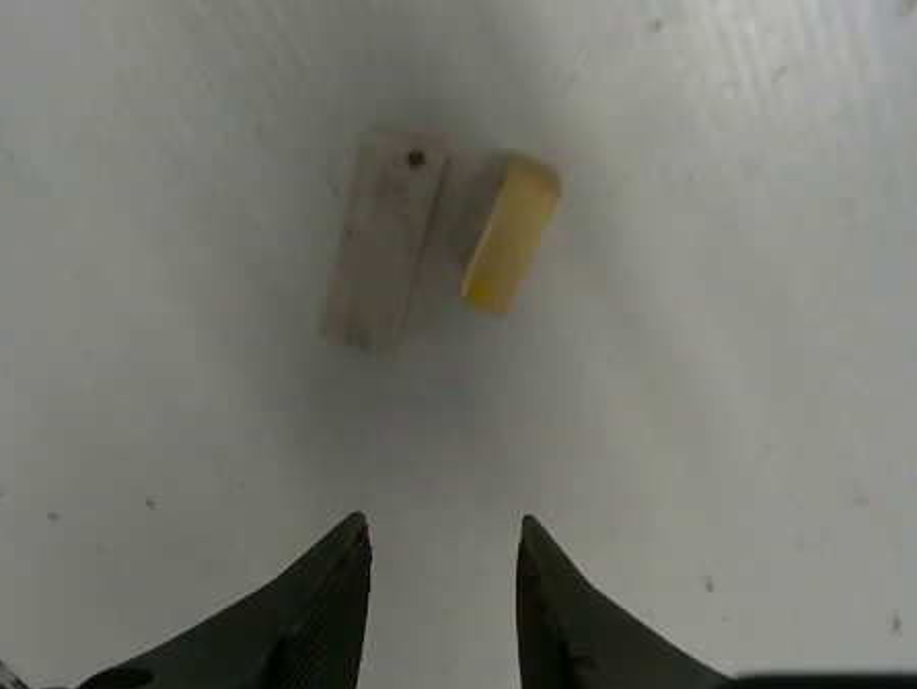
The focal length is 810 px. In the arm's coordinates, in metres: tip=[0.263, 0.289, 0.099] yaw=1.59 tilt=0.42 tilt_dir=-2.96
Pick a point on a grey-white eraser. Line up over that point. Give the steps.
Grey-white eraser: pixel (385, 239)
Going straight down, the gripper lands at: (474, 365)
Offset right in the image: about -0.021 m
Offset up in the image: about 0.037 m
Image right, in the arm's axes = (cos(yaw), sin(yaw)) = (cos(1.59), sin(1.59)) = (-0.019, 1.000)
Image up, in the arm's axes = (-sin(yaw), cos(yaw)) = (-1.000, -0.019)
Move = offset right * image right + offset up * image up = -0.021 * (-0.019, 1.000) + 0.037 * (-1.000, -0.019) = (-0.037, -0.022) m
New position = tip + move = (0.263, 0.289) + (-0.037, -0.022) = (0.226, 0.267) m
Length of the move = sqrt((-0.037)^2 + (-0.022)^2) = 0.043 m
Lined up to begin with (within 0.02 m)? 0.043 >= 0.02, so no
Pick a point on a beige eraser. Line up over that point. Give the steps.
Beige eraser: pixel (512, 235)
Going straight down, the gripper lands at: (474, 365)
Offset right in the image: about 0.010 m
Offset up in the image: about 0.041 m
Image right, in the arm's axes = (cos(yaw), sin(yaw)) = (cos(1.59), sin(1.59)) = (-0.019, 1.000)
Image up, in the arm's axes = (-sin(yaw), cos(yaw)) = (-1.000, -0.019)
Move = offset right * image right + offset up * image up = 0.010 * (-0.019, 1.000) + 0.041 * (-1.000, -0.019) = (-0.041, 0.009) m
New position = tip + move = (0.263, 0.289) + (-0.041, 0.009) = (0.222, 0.298) m
Length of the move = sqrt((-0.041)^2 + 0.009^2) = 0.042 m
Lined up to begin with (within 0.02 m)? 0.042 >= 0.02, so no
